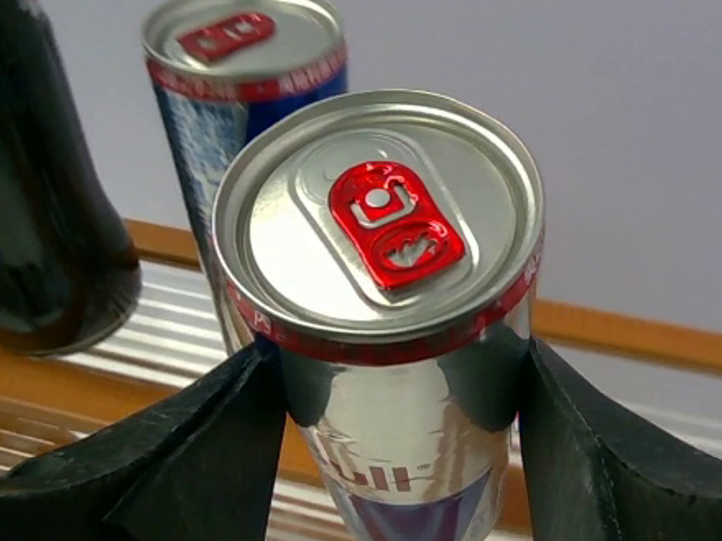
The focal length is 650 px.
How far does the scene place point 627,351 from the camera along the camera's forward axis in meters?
0.256

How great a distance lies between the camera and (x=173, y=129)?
17.4 centimetres

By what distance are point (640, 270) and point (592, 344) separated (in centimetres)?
20.5

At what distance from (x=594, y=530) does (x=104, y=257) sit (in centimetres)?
22.1

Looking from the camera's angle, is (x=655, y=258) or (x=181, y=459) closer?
(x=181, y=459)

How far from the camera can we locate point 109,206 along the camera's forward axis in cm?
25.8

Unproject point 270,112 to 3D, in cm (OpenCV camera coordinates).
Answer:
(-2.2, -3.8, 16.0)

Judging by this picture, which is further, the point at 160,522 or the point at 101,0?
the point at 101,0

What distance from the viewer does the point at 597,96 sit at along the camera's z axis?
0.365m

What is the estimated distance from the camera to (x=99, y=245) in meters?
0.251

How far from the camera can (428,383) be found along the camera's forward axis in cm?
9.9

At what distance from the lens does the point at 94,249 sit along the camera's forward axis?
0.817 feet

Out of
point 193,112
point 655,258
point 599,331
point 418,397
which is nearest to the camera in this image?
point 418,397

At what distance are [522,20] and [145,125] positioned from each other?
290mm

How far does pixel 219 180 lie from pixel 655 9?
0.877ft

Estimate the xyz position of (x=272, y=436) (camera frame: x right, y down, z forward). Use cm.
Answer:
(-1.7, 3.3, 13.1)

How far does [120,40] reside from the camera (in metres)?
0.453
